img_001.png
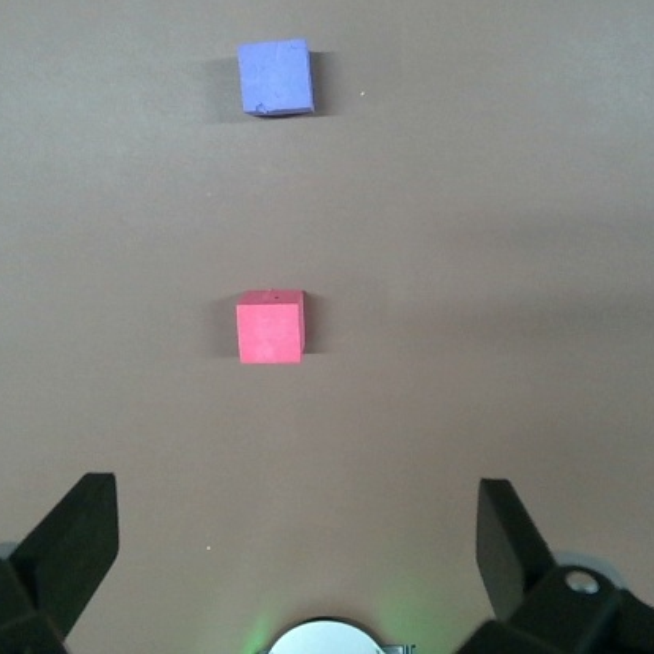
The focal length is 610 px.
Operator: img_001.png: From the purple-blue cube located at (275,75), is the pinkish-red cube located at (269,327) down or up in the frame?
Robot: down
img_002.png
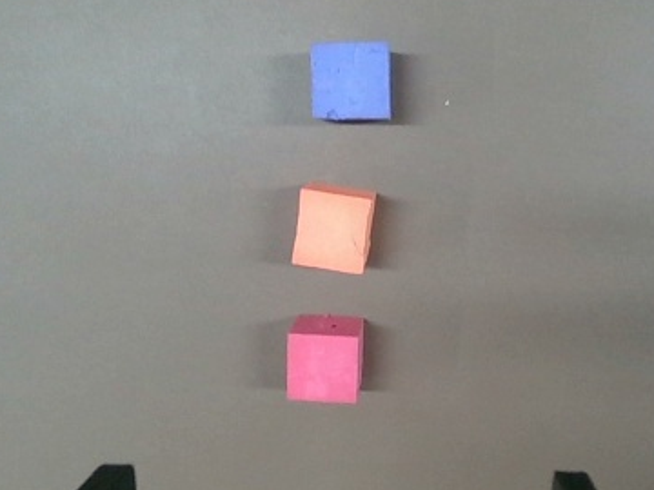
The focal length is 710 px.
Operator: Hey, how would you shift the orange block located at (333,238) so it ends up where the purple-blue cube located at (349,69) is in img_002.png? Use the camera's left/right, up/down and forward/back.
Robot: right 1.5 centimetres, up 13.2 centimetres, back 2.9 centimetres
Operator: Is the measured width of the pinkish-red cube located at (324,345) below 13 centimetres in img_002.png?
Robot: yes
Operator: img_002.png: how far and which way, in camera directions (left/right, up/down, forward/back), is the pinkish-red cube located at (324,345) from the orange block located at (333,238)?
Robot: left 0.8 centimetres, down 9.0 centimetres, forward 1.0 centimetres
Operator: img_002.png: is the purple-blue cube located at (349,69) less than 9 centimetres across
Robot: yes
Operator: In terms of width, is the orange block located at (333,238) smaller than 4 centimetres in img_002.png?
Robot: no
